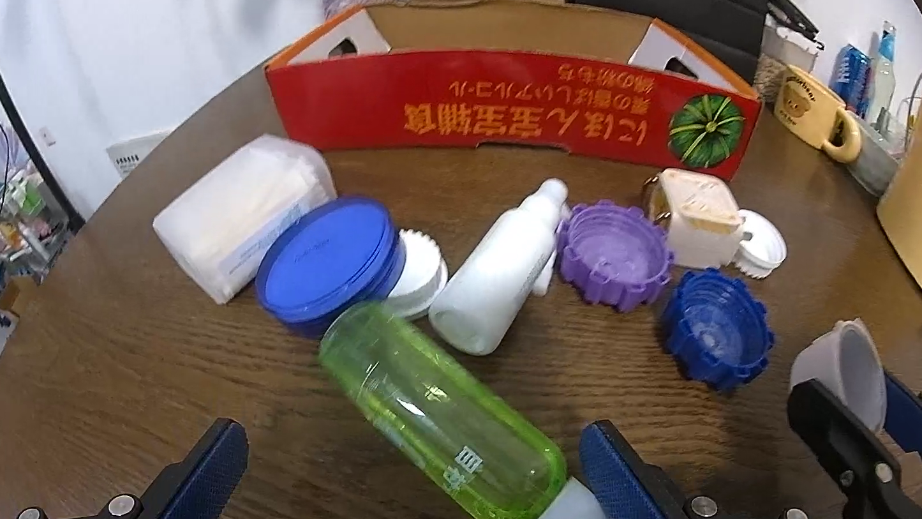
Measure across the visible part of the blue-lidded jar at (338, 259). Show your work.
Physical span ≈ 6.3 cm
Edge pixels: (261, 306), (396, 226)
Span in the image = √((396 - 261)² + (306 - 226)²) = 157 px
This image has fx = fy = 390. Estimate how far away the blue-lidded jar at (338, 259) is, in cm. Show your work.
Depth = focal length × physical span / span in the image = 390 × 6.3 / 157 = 15.6 cm
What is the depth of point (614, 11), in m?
0.281
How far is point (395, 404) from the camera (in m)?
0.110
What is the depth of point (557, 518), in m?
0.086
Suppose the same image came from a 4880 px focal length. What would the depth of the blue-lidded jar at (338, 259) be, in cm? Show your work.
Depth = focal length × physical span / span in the image = 4880 × 6.3 / 157 = 195.8 cm
